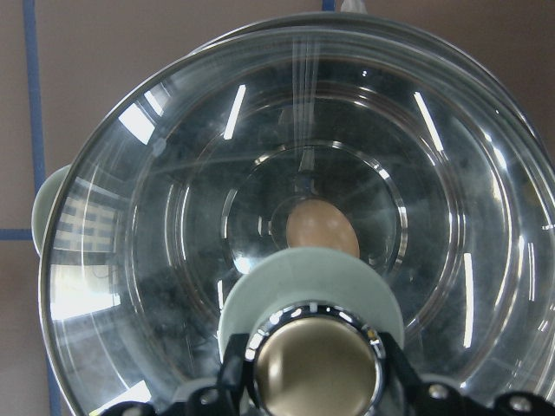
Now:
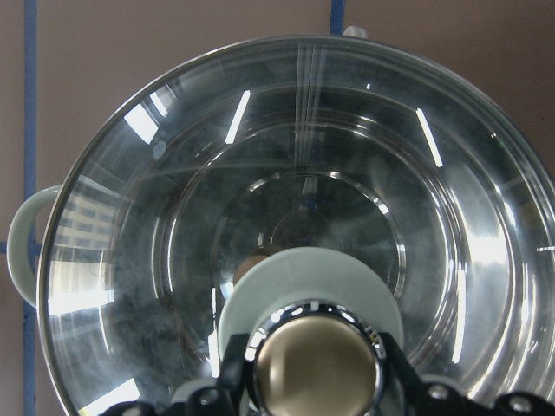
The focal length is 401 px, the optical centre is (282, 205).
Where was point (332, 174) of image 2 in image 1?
[334, 144]
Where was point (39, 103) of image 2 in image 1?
[43, 92]
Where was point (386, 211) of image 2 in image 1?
[386, 176]
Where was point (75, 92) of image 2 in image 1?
[78, 79]
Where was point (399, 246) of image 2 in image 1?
[400, 208]
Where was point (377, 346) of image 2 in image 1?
moved
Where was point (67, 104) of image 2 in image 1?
[70, 91]
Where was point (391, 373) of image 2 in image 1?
on the gripper
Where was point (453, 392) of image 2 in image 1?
on the gripper
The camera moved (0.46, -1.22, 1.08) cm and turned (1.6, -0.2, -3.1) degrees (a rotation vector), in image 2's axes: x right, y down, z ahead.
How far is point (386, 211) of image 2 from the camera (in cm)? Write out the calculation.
In image 1: (386, 176)
Lens distortion: small
Without the rotation = (386, 176) rotated by (-1.6, 0.2, 3.1) degrees = (388, 193)
Shift in y = 193 - 211 = -18 px
Pixels from centre = 193 - 205 = -12 px
Depth = (focal length * move down - pixels from centre * move ahead) / shift = (401 * (-1.22) - (-12) * 1.08) / (-18) = (-489.22 - (-12.96)) / (-18) = -476.26 / (-18) = 26.5 cm
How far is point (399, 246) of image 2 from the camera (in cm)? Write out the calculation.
In image 1: (400, 208)
Lens distortion: small
Without the rotation = (400, 208) rotated by (-1.6, 0.2, 3.1) degrees = (401, 226)
Shift in y = 226 - 246 = -20 px
Pixels from centre = 226 - 205 = 21 px
Depth = (focal length * move down - pixels from centre * move ahead) / shift = (401 * (-1.22) - 21 * 1.08) / (-20) = (-489.22 - 22.68) / (-20) = -511.9 / (-20) = 25.6 cm
